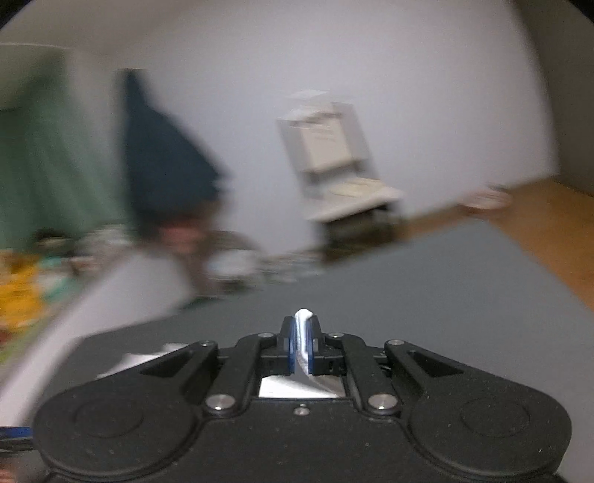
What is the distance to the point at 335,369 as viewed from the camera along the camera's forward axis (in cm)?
9.0

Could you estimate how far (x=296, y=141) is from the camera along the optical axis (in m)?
1.563

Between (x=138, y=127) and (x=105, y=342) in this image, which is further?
(x=138, y=127)

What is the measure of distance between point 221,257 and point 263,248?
0.963ft

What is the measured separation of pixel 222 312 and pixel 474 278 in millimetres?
609

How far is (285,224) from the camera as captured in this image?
1.812 metres

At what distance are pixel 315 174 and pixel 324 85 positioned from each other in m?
0.589

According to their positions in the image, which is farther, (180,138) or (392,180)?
(392,180)

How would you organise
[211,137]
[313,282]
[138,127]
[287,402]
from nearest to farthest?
[287,402] → [313,282] → [138,127] → [211,137]

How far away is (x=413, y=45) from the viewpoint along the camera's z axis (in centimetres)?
140.7

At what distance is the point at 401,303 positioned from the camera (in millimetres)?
527

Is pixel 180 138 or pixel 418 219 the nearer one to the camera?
pixel 180 138

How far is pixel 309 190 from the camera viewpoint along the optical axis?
174.2 cm

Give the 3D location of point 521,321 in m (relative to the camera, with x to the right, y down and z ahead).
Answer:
(0.382, 0.112, 0.360)

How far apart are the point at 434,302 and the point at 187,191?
1.285 m

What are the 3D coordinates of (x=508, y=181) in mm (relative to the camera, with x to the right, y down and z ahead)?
(1798, -656, 1847)

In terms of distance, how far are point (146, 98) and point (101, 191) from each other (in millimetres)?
573

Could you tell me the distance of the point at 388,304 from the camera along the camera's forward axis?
0.536 m

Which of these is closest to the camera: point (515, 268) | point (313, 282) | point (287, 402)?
point (287, 402)

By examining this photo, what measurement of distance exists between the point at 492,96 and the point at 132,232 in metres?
2.770

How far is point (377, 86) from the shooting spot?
1521 mm

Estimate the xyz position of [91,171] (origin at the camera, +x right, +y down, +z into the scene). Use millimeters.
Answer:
(-1134, -458, 1119)

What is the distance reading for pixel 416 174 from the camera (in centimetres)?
176.6
